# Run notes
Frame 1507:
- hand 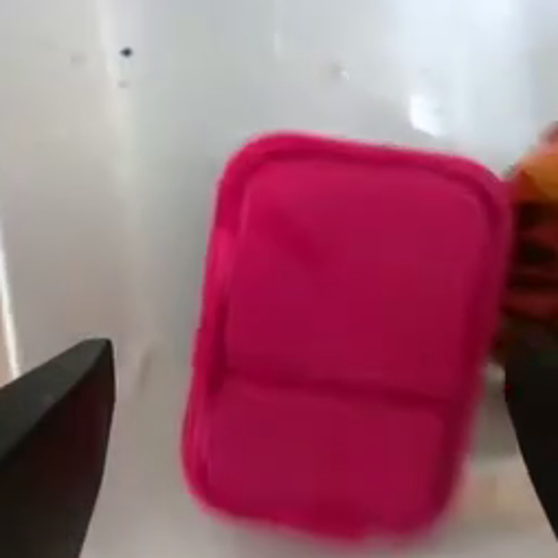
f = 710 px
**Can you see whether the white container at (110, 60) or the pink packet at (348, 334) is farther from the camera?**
the white container

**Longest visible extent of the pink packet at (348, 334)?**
2.6 inches

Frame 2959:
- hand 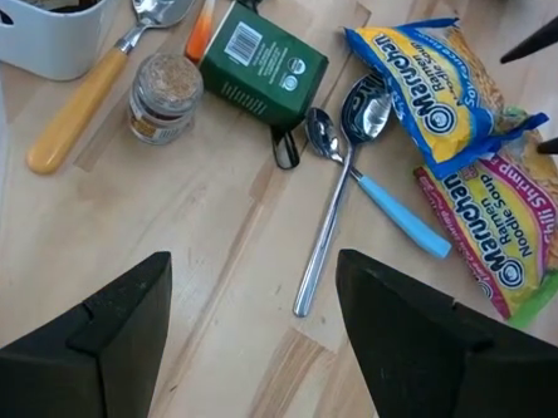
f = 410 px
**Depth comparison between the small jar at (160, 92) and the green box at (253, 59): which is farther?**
the green box

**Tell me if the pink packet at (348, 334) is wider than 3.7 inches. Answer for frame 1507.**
no

